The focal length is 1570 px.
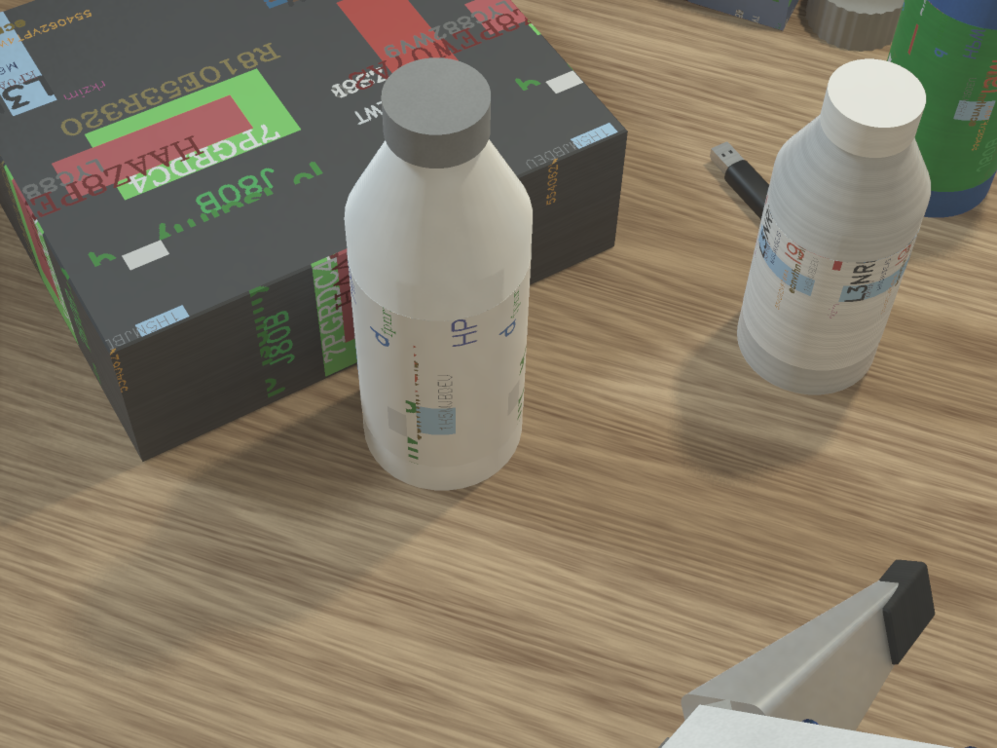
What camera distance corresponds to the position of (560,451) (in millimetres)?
552

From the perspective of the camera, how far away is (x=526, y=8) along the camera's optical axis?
688 mm

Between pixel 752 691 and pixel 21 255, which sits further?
pixel 21 255

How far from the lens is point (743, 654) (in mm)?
507

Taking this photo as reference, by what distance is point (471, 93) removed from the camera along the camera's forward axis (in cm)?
43.1

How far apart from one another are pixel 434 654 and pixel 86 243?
17.7 cm

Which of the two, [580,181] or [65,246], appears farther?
[580,181]

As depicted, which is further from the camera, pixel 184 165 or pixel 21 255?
pixel 21 255

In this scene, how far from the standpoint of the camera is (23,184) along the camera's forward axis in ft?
1.759

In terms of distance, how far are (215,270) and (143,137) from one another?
0.221ft

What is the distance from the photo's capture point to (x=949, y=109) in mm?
574

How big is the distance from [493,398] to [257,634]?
10.8 cm

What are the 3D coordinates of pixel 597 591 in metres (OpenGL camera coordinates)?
(0.033, -0.072, -0.520)

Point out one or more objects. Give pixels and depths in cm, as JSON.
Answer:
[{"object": "bottle", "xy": [439, 282], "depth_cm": 45.2}]

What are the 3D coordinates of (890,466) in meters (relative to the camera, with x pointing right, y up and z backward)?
(0.137, -0.032, -0.551)

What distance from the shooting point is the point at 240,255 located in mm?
519

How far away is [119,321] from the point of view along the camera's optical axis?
1.647 ft

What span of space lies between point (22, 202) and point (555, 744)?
25.4 centimetres
